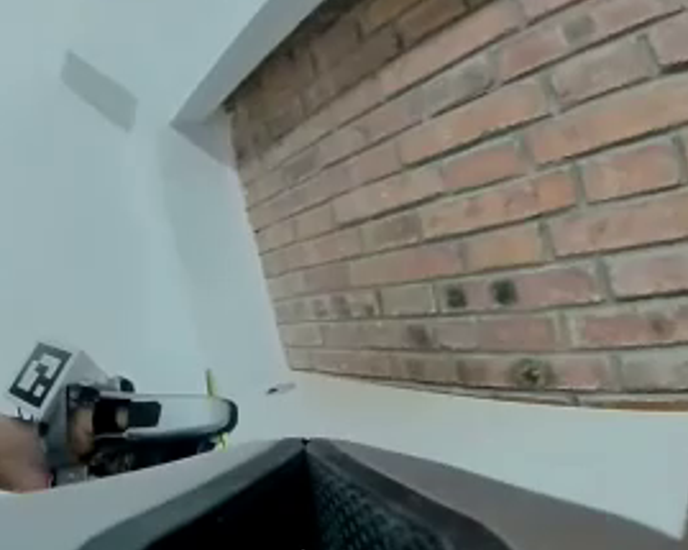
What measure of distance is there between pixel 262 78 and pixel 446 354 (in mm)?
692

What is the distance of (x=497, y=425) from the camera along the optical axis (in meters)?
0.469

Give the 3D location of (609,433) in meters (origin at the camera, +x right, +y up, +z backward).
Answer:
(0.297, -0.177, -0.373)

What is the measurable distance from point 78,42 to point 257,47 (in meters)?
0.499

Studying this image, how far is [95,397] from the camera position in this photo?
0.845 feet

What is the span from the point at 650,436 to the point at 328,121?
2.205 feet

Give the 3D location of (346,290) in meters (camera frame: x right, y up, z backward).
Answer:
(0.005, -0.030, -0.746)

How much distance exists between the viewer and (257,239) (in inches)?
37.01

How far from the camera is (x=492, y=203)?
0.503 m

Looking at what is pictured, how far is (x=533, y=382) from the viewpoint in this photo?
20.15 inches

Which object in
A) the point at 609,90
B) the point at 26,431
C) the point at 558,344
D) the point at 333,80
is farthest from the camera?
the point at 333,80

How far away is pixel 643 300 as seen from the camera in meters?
0.392

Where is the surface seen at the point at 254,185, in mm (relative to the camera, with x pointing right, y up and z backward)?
(-216, 217, -901)

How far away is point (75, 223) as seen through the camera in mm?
789

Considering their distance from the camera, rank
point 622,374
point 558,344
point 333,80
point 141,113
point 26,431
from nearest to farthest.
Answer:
point 26,431
point 622,374
point 558,344
point 333,80
point 141,113

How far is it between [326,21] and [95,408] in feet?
2.286

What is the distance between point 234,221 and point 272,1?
0.530m

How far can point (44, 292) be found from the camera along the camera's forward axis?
0.737 metres

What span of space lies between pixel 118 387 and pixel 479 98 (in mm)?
541

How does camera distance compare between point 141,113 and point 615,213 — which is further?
point 141,113

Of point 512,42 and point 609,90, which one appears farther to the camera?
point 512,42

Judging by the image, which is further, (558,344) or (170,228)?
(170,228)

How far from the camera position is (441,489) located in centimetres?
8.2
